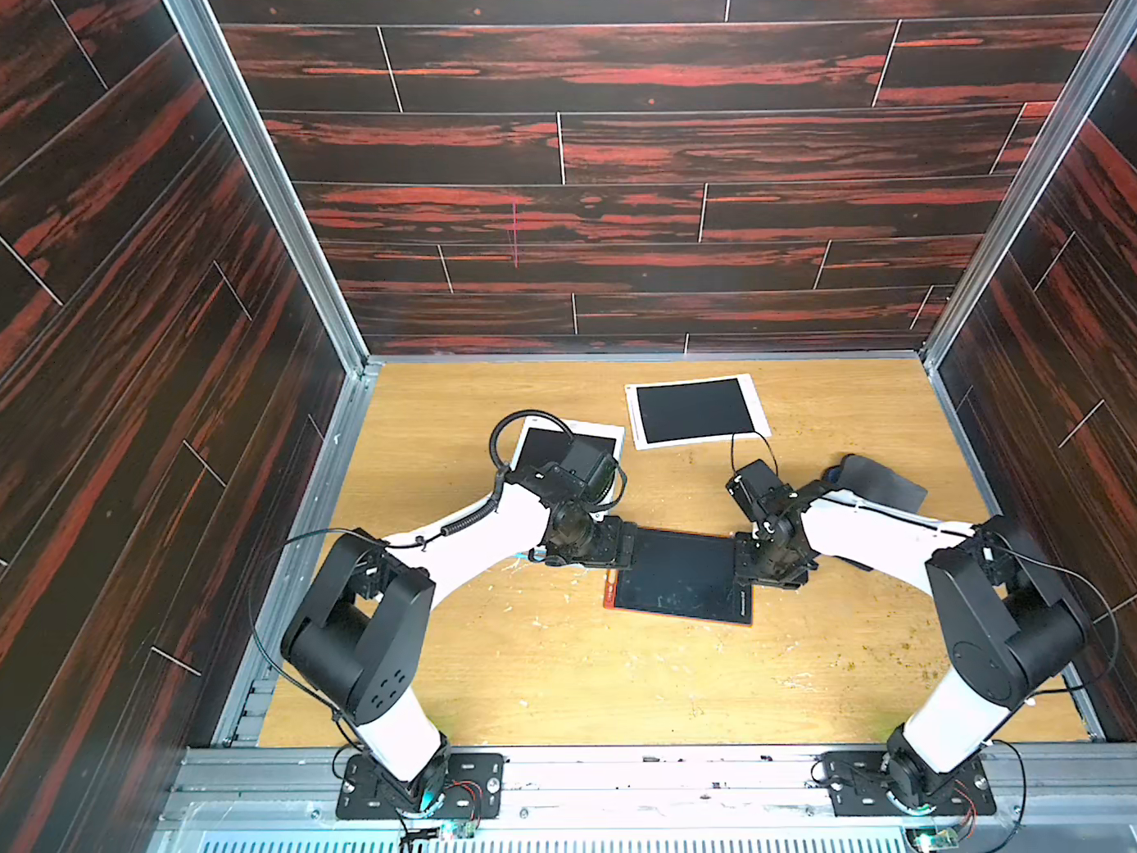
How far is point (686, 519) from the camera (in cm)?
99.7
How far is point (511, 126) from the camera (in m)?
0.88
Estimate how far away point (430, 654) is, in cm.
86.2
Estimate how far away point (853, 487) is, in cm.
97.1
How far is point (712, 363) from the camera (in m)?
1.23
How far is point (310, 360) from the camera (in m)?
1.09
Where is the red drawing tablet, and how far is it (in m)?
(686, 579), 0.909 m
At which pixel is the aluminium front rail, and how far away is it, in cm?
(558, 801), 74.7 cm
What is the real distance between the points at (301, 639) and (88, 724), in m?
0.38
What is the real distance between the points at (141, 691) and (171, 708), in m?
0.06
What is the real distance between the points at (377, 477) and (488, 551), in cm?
56.6
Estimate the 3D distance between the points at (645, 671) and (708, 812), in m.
0.18
